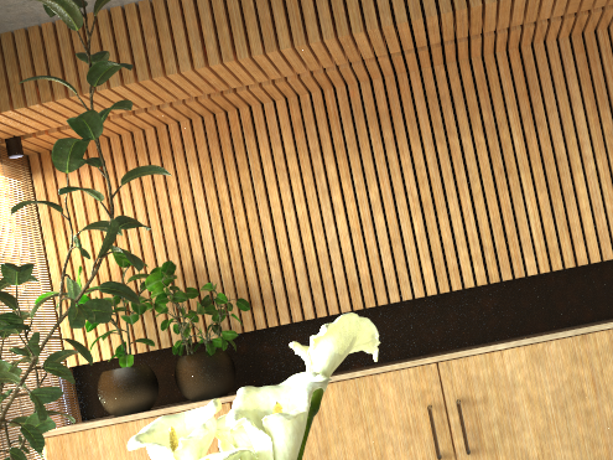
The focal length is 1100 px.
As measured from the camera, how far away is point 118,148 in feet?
24.0

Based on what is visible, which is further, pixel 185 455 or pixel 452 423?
pixel 452 423

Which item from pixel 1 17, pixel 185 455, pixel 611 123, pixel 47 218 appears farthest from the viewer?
pixel 47 218

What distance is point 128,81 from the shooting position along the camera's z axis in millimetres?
6133

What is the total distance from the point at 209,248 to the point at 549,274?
2199 millimetres

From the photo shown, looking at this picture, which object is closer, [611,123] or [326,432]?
[326,432]

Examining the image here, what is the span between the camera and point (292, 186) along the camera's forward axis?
7.10 metres

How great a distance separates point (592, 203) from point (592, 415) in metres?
1.41

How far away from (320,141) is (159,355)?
1.78 meters

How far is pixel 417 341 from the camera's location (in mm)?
7102

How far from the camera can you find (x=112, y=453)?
652 cm

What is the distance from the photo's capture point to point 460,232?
22.7 feet

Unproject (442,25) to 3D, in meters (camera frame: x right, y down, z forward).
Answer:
(0.75, -1.12, 6.12)

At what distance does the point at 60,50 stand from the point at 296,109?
1589 millimetres

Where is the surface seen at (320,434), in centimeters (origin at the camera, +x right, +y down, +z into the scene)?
(8, 119, 635)

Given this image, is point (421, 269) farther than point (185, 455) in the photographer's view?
Yes

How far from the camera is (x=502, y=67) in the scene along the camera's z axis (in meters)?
6.96

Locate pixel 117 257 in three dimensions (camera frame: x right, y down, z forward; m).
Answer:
(-1.19, 0.17, 6.96)

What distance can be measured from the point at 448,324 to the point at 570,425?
1218 mm

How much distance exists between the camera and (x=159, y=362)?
7.35 metres

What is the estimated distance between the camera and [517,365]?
6.20 meters

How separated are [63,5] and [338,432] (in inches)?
117

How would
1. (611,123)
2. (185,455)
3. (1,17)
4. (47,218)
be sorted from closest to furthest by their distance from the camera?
(185,455), (1,17), (611,123), (47,218)
